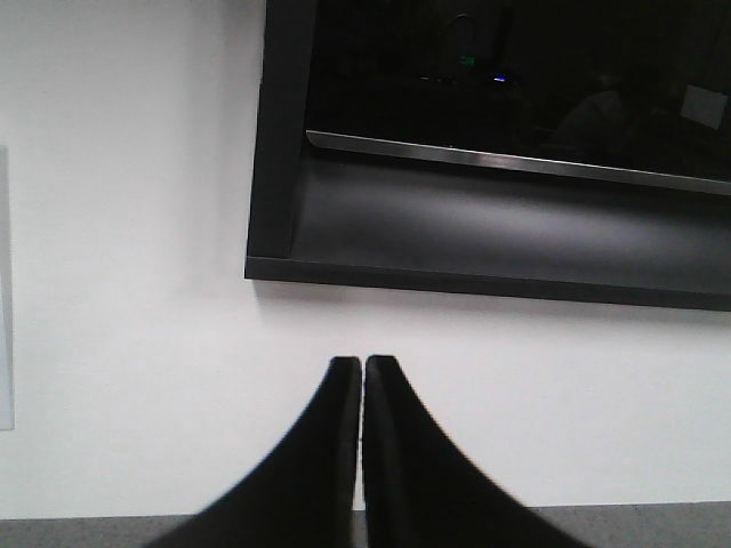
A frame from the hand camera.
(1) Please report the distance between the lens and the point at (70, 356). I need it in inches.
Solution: 21
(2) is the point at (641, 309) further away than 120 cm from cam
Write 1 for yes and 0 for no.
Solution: 0
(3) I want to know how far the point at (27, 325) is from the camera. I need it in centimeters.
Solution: 52
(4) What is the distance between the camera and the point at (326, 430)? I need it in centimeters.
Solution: 9
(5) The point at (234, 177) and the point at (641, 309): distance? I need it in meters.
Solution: 0.46
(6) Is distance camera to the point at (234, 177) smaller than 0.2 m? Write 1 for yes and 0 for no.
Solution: 0
